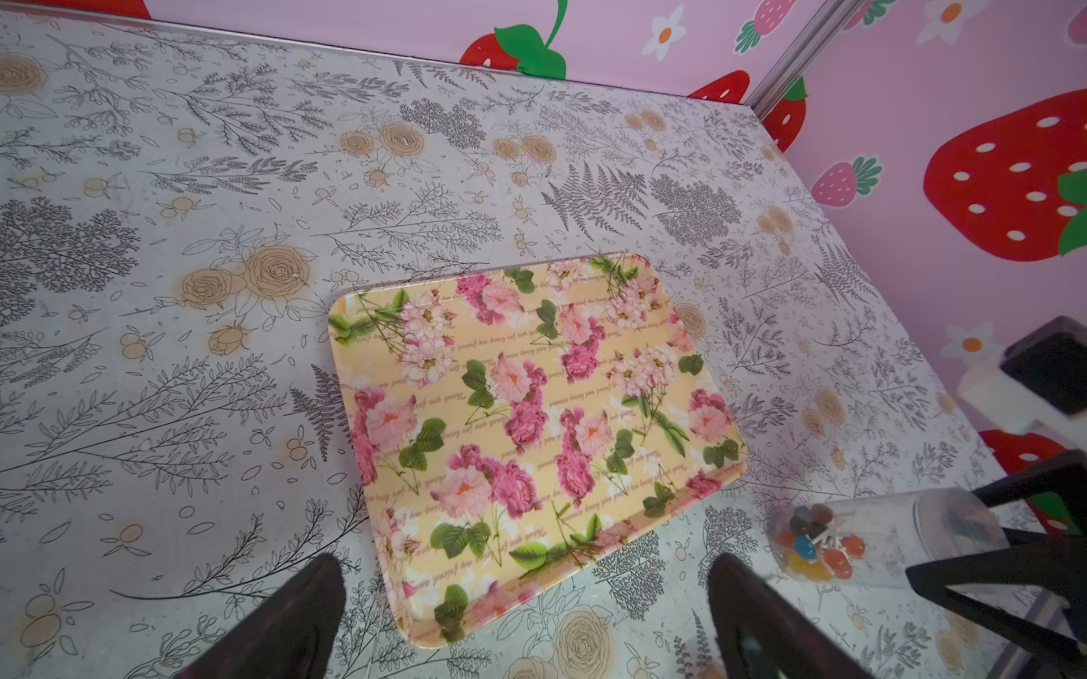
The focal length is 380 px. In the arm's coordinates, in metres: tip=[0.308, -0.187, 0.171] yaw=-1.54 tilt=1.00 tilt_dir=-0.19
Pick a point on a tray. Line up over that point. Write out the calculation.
Tray: at (528, 412)
Going straight down, the gripper lands at: (445, 570)
Gap right in the image ≈ 0.051 m
Gap up in the image ≈ 0.096 m
Image right, in the arm's axes = (cos(yaw), sin(yaw)) = (cos(-1.54), sin(-1.54)) = (0.031, -1.000)
Image up, in the arm's axes = (-sin(yaw), cos(yaw)) = (1.000, 0.031)
Move = gap right · image right + gap up · image up = 0.051 · (0.031, -1.000) + 0.096 · (1.000, 0.031) = (0.098, -0.048) m
Goal = tip + move = (0.308, -0.187) + (0.098, -0.048) = (0.406, -0.235) m
Distance to move = √(0.098² + (-0.048)²) = 0.109 m
Lined up before moving (within 0.02 m)? 0.109 ≥ 0.02, so no
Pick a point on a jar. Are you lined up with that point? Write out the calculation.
Jar: at (881, 542)
Going straight down, the gripper lands at: (445, 570)
Gap right in the image ≈ 0.273 m
Gap up in the image ≈ 0.015 m
Image right, in the arm's axes = (cos(yaw), sin(yaw)) = (cos(-1.54), sin(-1.54)) = (0.031, -1.000)
Image up, in the arm's axes = (-sin(yaw), cos(yaw)) = (1.000, 0.031)
Move = gap right · image right + gap up · image up = 0.273 · (0.031, -1.000) + 0.015 · (1.000, 0.031) = (0.023, -0.273) m
Goal = tip + move = (0.308, -0.187) + (0.023, -0.273) = (0.331, -0.460) m
Distance to move = √(0.023² + (-0.273)²) = 0.274 m
Lined up (within 0.02 m)? 0.274 ≥ 0.02, so no
